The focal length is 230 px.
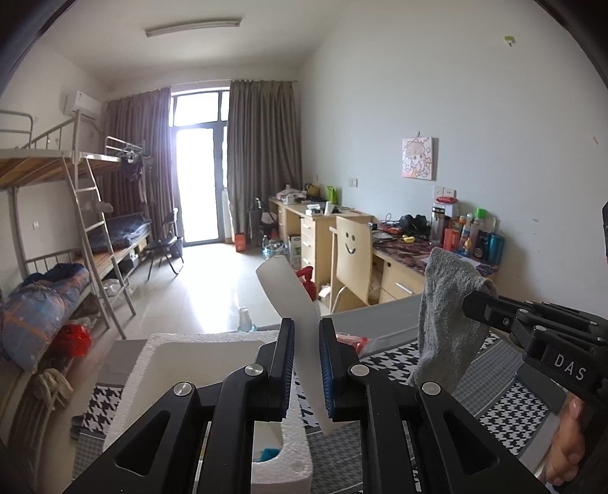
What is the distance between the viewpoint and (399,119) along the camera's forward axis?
143.8cm

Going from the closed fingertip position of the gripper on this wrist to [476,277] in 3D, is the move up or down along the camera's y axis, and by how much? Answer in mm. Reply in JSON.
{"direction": "up", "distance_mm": 25}

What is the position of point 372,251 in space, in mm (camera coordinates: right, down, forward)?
(328, -64, 1121)

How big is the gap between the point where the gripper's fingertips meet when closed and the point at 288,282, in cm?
2.9

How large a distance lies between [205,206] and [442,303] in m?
3.911

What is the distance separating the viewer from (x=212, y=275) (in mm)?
2596

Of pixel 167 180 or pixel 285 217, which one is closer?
pixel 285 217

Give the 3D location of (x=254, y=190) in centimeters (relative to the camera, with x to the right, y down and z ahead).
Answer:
(-80.6, -117.4, 352.3)

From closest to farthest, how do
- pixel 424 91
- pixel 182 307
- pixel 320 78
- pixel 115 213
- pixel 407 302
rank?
pixel 407 302, pixel 424 91, pixel 182 307, pixel 320 78, pixel 115 213

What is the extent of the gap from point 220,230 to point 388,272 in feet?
10.772

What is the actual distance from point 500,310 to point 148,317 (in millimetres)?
2278

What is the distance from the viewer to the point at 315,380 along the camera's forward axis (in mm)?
117

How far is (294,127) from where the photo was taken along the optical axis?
3.366 meters

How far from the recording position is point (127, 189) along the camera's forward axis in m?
2.758

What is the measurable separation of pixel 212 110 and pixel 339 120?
221.6 centimetres

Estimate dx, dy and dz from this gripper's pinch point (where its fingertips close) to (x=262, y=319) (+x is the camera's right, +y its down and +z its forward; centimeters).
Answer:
(-35.7, 41.4, 172.8)

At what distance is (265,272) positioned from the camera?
5.78 inches

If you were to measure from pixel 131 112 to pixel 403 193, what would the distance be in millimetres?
4038

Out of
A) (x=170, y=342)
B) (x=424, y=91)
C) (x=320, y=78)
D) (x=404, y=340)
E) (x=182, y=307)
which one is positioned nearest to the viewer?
(x=170, y=342)

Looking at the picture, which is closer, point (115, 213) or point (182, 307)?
point (182, 307)

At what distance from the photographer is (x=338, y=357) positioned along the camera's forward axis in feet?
0.270

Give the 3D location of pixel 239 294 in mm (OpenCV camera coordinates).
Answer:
(-645, 289, 2229)

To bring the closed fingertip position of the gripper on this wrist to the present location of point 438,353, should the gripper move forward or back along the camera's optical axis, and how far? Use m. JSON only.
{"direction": "forward", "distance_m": 0.032}

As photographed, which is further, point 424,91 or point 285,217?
point 285,217

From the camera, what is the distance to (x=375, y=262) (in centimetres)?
123.3

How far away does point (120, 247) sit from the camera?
2206 mm

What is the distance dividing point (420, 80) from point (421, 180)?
2.507 ft
